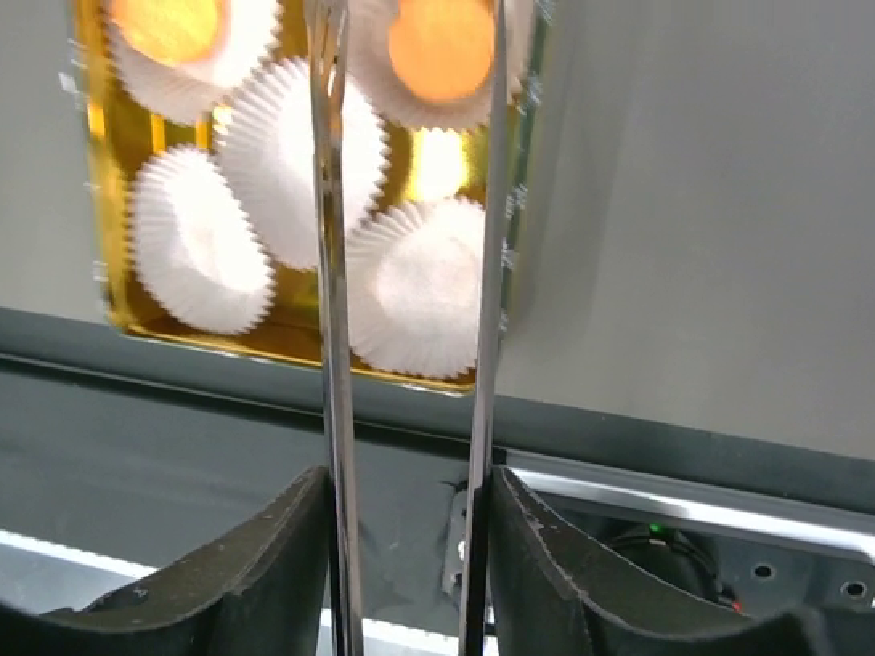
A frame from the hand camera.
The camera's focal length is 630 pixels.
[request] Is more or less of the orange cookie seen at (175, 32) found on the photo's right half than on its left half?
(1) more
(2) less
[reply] 2
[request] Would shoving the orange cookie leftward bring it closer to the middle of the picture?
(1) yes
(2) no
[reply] 2
